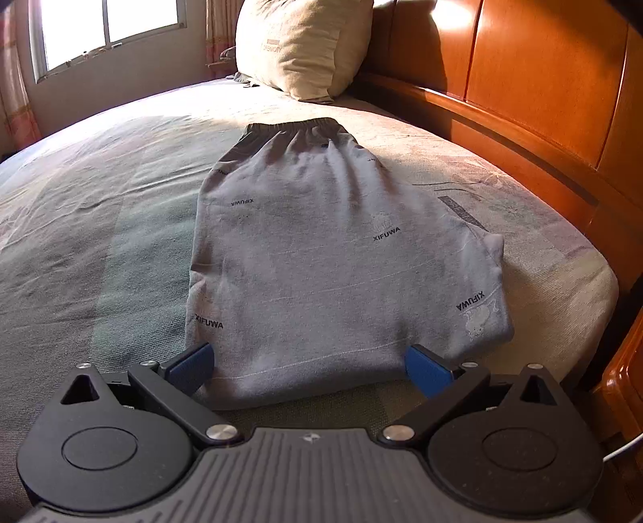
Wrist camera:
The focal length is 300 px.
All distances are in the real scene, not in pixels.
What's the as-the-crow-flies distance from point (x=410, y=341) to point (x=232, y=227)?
15.4 cm.
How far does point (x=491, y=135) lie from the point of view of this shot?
36.5 cm.
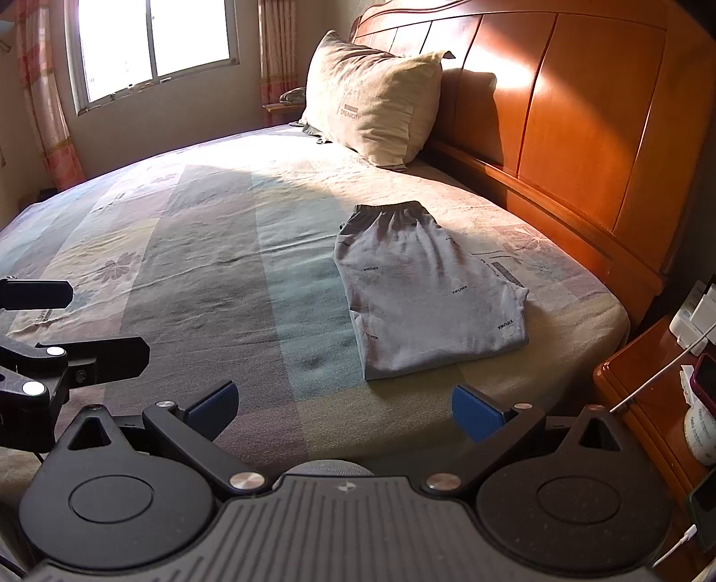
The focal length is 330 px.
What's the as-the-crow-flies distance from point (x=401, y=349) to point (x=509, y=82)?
62.2 cm.
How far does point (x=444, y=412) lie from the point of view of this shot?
30.2 cm.
